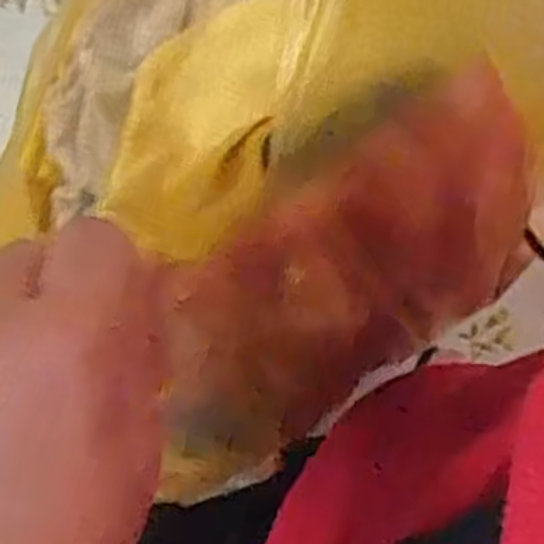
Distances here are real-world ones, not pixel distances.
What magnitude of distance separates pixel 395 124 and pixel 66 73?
12.9 cm

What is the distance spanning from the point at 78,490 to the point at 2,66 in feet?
1.527

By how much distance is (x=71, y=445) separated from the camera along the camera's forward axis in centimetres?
21.1

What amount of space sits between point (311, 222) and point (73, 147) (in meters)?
0.100

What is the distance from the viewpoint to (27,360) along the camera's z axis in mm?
210

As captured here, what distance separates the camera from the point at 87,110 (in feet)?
1.146

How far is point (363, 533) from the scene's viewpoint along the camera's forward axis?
14.00 inches

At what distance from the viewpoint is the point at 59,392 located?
0.210 meters

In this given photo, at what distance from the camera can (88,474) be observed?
0.213 meters

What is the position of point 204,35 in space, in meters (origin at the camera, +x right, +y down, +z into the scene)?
(-0.025, -0.090, 0.355)

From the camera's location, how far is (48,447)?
0.208 meters

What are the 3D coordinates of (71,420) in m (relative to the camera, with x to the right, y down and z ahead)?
(-0.044, 0.033, 0.211)

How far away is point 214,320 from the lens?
11.51 inches

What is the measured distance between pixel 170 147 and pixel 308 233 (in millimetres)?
76

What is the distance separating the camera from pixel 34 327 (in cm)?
21.4

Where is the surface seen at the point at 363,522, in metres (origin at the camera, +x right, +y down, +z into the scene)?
(0.032, 0.089, 0.359)
